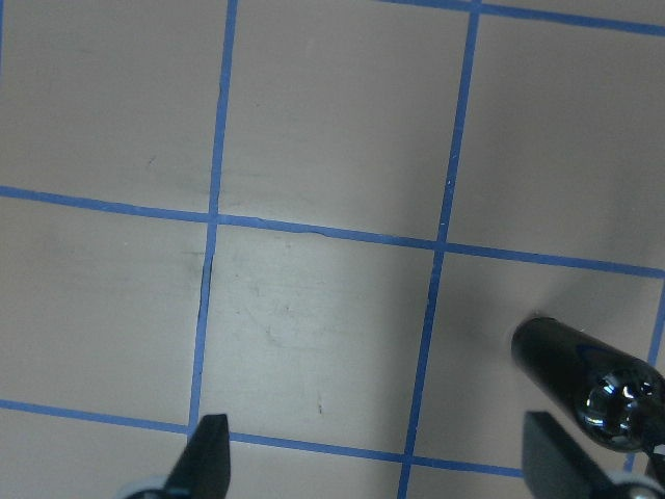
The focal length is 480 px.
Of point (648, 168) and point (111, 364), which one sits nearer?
point (648, 168)

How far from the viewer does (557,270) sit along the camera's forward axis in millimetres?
503

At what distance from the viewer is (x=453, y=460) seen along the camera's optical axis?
1.739ft

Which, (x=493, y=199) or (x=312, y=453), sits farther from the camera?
(x=312, y=453)

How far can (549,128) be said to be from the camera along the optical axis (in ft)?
1.596

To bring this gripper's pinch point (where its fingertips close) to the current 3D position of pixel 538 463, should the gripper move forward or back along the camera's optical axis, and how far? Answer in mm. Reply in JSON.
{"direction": "back", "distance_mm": 26}

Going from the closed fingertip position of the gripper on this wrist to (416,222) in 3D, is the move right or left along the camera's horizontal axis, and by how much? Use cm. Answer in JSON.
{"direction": "right", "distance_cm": 7.1}

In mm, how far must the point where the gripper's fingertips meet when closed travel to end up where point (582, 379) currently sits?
275

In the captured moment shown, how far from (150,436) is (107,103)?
0.363 m

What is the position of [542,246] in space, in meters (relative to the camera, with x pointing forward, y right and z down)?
(0.501, 0.214, -0.002)

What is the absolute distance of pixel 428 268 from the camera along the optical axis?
507 mm

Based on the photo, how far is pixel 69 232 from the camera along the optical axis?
512mm

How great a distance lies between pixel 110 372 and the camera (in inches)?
20.83

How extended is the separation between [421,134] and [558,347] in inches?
9.48

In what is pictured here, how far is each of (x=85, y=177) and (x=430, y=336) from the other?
1.319 ft

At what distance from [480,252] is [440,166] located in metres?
0.099

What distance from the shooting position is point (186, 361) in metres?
0.525

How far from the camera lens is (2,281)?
520 millimetres

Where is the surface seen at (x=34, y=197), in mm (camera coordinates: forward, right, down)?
(509, -321, -55)

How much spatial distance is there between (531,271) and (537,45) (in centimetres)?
22.8

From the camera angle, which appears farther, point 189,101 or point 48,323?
point 48,323

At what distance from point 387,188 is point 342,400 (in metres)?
0.235

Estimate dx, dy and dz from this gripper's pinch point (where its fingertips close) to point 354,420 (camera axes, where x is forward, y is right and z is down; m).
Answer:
(0.368, 0.008, 0.130)

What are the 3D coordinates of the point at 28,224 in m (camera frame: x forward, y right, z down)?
(0.512, -0.330, -0.026)

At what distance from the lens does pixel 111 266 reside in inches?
20.29
